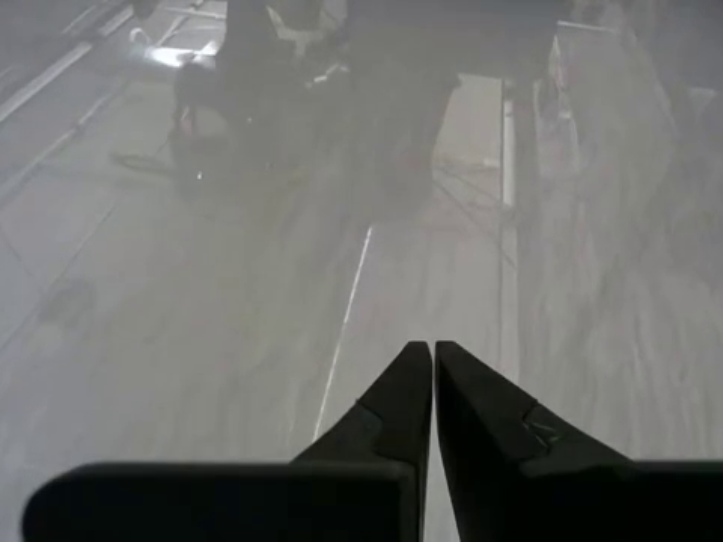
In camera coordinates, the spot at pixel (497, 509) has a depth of 62 mm.
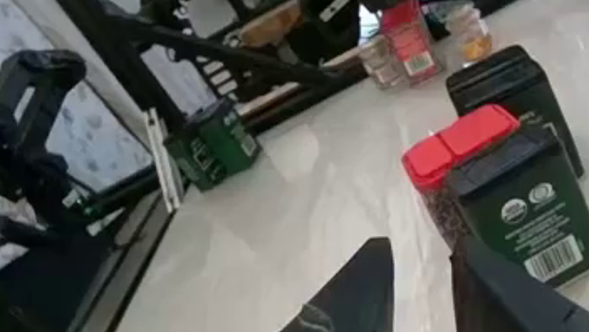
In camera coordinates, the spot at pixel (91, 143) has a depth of 3843 mm.
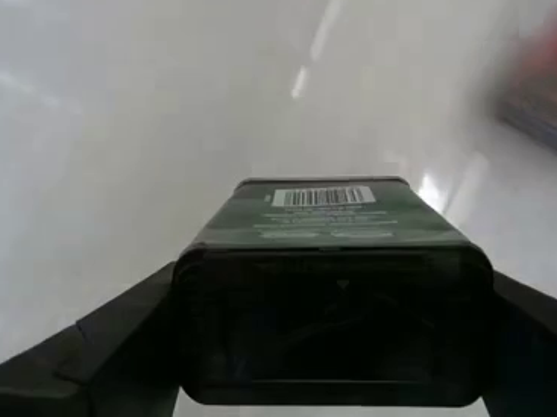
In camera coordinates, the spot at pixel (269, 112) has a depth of 249 mm.
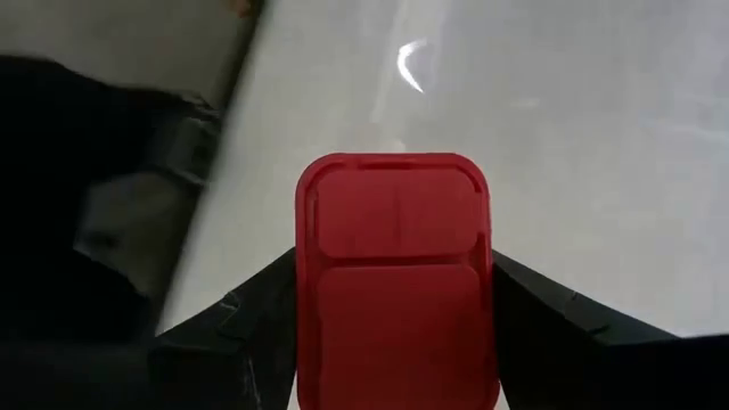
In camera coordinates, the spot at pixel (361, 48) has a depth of 338 mm.
